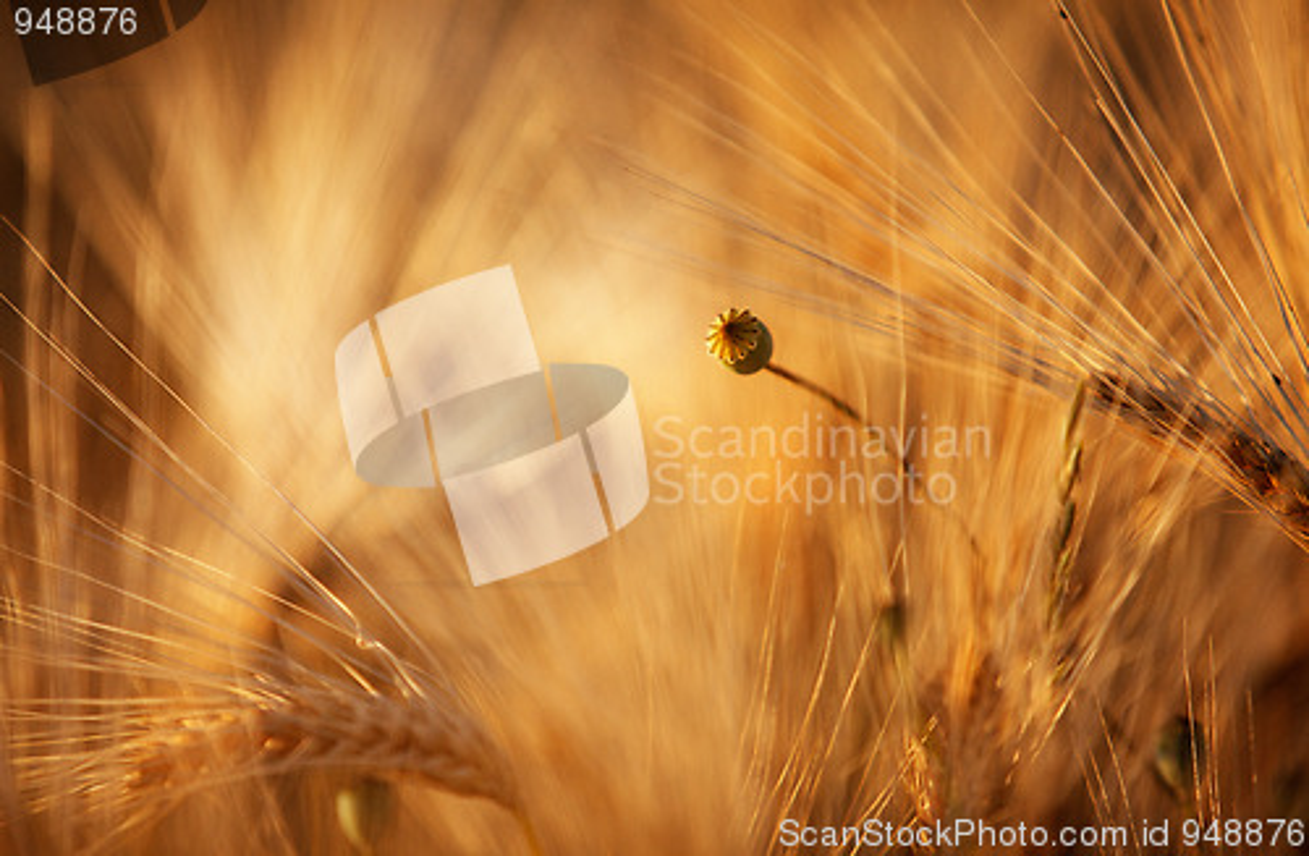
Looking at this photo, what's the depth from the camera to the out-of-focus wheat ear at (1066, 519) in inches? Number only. 8.2
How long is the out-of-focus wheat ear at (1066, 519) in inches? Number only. 2.2
